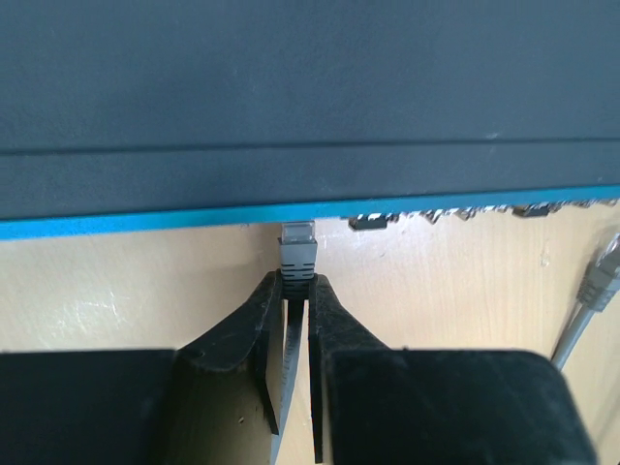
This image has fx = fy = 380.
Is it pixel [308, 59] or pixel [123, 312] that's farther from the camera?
The more distant is pixel [123, 312].
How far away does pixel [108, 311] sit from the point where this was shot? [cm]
Close to 14 centimeters.
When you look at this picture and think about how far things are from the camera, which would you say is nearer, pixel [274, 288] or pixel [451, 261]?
Pixel [274, 288] is nearer.
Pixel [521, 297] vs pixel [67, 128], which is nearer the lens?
Pixel [67, 128] is nearer the lens.
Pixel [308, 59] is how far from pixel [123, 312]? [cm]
Best guess: 11 centimeters.
